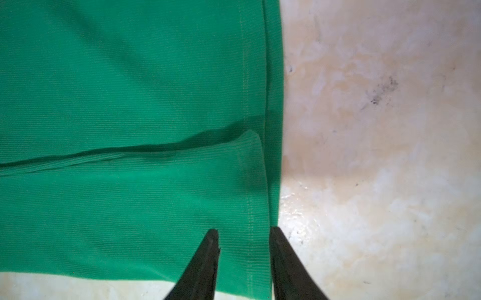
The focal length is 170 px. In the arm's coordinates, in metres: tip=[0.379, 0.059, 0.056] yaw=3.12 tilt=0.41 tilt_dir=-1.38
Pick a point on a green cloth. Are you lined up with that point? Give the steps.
Green cloth: at (141, 89)
Spot straight below the gripper: (245, 213)
Offset right in the picture ≈ -0.077 m
Offset up in the picture ≈ 0.088 m
Picture right, in the arm's axes = (cos(yaw), sin(yaw)) = (cos(3.12), sin(3.12)) = (-1.000, 0.022)
Picture up, in the arm's axes = (-sin(yaw), cos(yaw)) = (-0.022, -1.000)
Move = offset right · picture right + offset up · picture up = -0.077 · (-1.000, 0.022) + 0.088 · (-0.022, -1.000) = (0.075, -0.090) m
New position = tip + move = (0.379, 0.059) + (0.075, -0.090) = (0.454, -0.031) m
Distance to move = √(0.075² + (-0.090)²) = 0.117 m
Lined up (within 0.02 m)? 0.117 ≥ 0.02, so no
